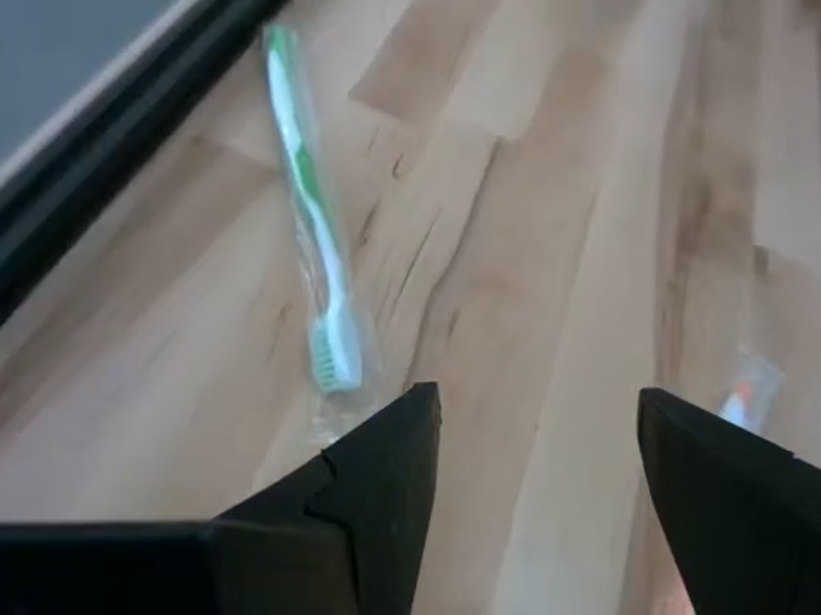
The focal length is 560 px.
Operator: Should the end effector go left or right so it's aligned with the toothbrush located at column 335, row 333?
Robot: left
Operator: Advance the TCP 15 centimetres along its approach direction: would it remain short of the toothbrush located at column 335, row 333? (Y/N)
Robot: N
